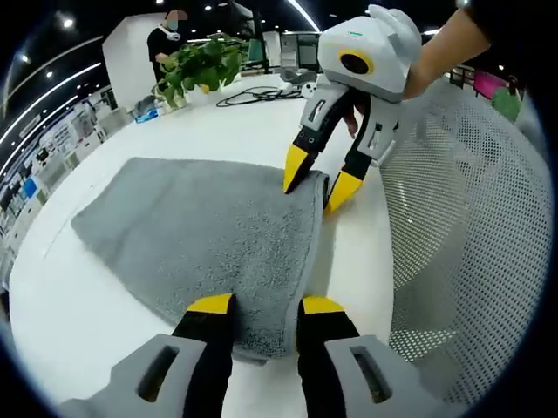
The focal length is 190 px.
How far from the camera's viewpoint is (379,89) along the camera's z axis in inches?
4.32

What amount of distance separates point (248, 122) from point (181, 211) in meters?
0.29

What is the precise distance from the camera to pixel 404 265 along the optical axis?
5.10 inches

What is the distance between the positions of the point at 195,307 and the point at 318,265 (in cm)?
9.7

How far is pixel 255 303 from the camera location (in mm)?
112

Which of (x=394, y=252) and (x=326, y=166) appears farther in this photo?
(x=326, y=166)

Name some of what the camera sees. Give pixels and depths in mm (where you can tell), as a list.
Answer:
- grey towel (200, 235): 156 mm
- white table (61, 313)
- black cable (248, 94)
- leafy green plant (200, 65): 458 mm

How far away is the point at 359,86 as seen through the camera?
12.5cm

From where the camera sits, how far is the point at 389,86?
99 mm

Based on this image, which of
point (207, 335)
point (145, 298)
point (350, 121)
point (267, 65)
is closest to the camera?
point (207, 335)

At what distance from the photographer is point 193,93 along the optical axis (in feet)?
1.90

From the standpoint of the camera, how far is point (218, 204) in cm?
18.0

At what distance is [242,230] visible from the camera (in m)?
0.16

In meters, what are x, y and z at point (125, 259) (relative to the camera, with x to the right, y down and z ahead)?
(-0.150, 0.048, 0.139)

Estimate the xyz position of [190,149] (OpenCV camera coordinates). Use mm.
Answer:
(-158, -120, 313)

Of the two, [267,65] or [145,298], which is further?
[267,65]

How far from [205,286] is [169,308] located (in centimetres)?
3.6

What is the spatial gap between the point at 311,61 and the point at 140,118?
6446 mm
